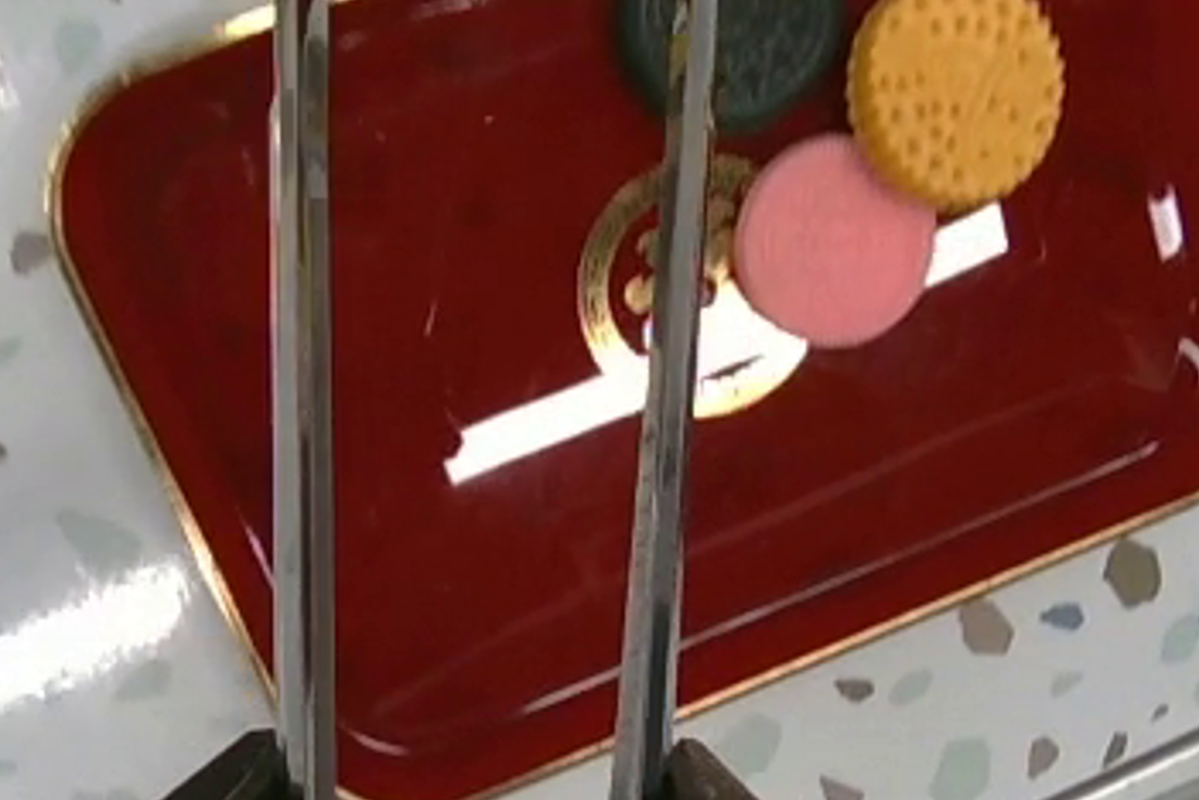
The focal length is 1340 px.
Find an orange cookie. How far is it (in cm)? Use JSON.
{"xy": [954, 80], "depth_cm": 27.2}
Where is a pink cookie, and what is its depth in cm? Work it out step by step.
Pixel: (835, 251)
Endpoints: (757, 181), (903, 314)
Size in the image = sqrt((903 - 757)^2 + (314 - 181)^2) = 197 px
Physical size: about 4.4 cm
Depth = focal length * physical size / size in the image = 1340 * 4.4 / 197 = 29.9 cm
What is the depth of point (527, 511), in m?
0.299
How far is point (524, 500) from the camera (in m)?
0.298
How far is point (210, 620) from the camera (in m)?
0.295
